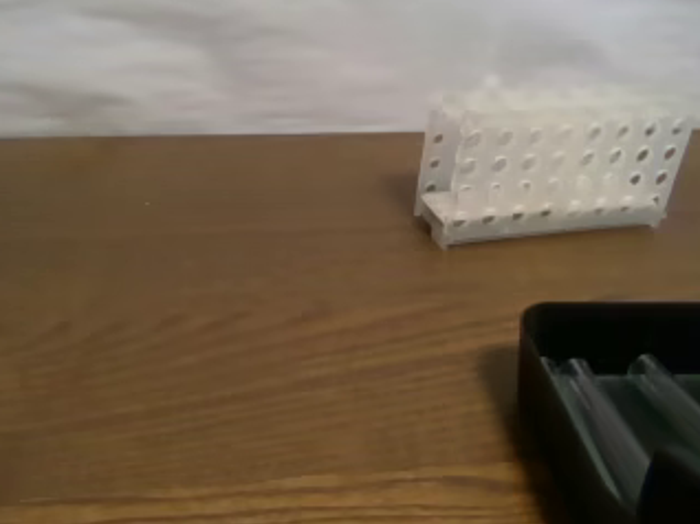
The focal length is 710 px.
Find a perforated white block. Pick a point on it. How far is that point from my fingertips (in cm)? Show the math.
Where the fingertips would meet: at (289, 489), depth ~ 9.7 cm
Perforated white block: at (549, 161), depth ~ 47.5 cm
Ahead = object depth - fingertip depth = 47.5 - 9.7 = 37.8 cm
Right of the fingertips ~ 17.4 cm
Down from the fingertips ~ -7.9 cm
Total distance = sqrt(ahead**2 + right**2 + down**2) = sqrt(37.8**2 + 17.4**2 + (-7.9)**2) = 42.4 cm
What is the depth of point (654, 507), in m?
0.092
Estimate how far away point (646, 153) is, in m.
0.484
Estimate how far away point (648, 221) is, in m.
0.512
